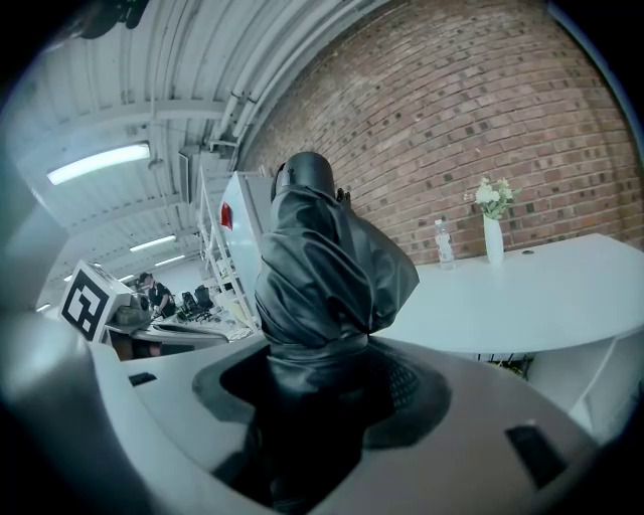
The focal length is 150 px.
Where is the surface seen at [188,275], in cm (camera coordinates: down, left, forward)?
(40.9, 434.1, 401.9)

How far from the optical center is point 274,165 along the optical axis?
4.286ft

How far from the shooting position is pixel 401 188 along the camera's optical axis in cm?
70.4

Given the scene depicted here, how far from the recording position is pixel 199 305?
382.2 cm

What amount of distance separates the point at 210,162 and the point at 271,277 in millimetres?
2298

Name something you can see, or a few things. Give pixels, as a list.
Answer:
- folded black umbrella (323, 271)

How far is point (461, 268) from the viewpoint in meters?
0.53

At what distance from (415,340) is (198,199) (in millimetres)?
3179

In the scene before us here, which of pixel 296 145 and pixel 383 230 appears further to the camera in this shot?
pixel 296 145

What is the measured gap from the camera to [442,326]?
30.3 centimetres

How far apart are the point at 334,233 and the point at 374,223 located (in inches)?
34.48

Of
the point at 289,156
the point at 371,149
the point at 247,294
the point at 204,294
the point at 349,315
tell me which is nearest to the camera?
the point at 349,315

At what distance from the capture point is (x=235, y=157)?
153.8 centimetres

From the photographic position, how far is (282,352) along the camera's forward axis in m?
0.07

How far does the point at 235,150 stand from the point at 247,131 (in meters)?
0.26

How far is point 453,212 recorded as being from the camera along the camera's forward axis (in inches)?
22.63

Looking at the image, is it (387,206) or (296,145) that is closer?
(387,206)

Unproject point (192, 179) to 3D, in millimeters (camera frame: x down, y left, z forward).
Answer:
(-1164, 1811, 1594)
